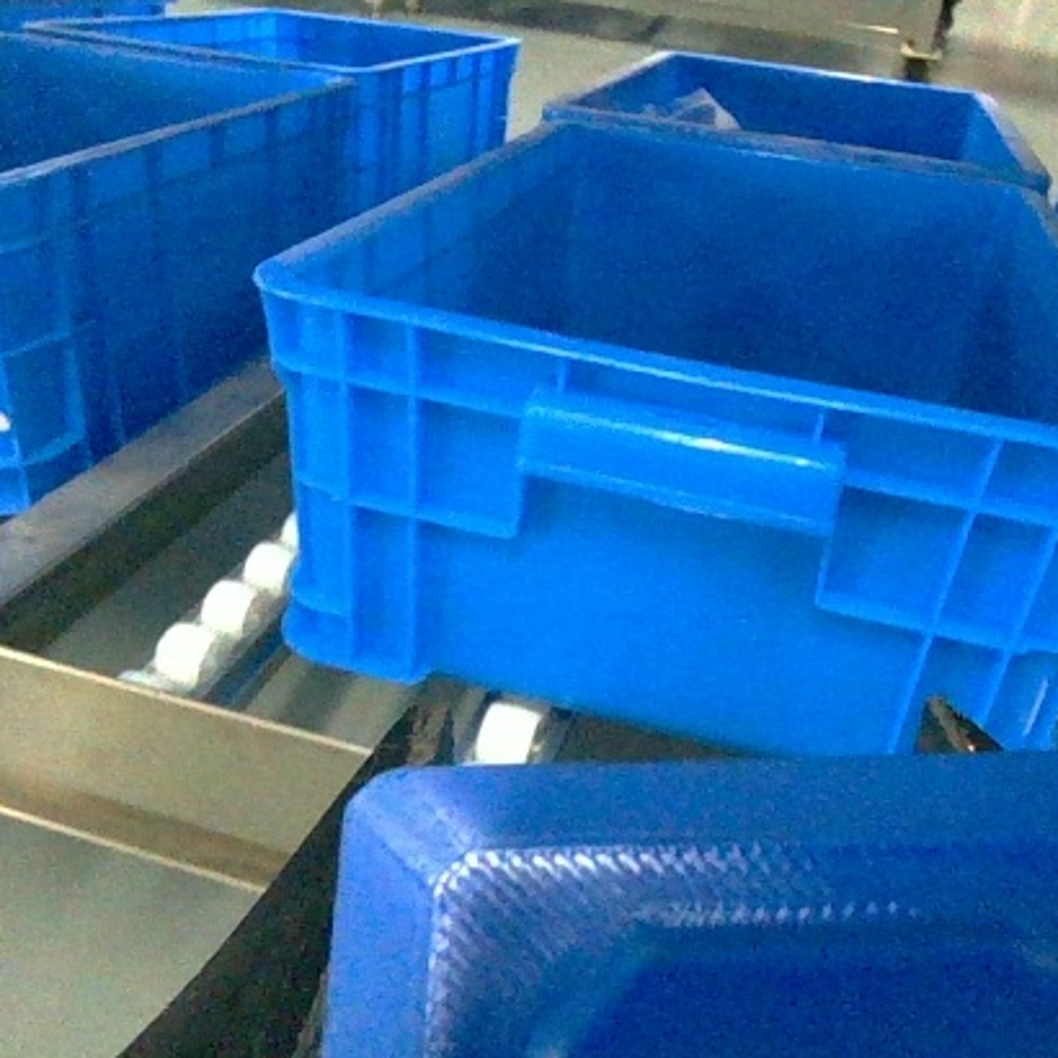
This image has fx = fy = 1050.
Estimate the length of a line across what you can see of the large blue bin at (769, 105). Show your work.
Physical size ≈ 34.4 cm
Edges: (602, 80), (1028, 145)
Size in pixels = sqrt((1028 - 602)^2 + (145 - 80)^2) = 431 px
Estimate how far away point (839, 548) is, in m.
0.350
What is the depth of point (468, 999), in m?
0.066
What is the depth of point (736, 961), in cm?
6.9
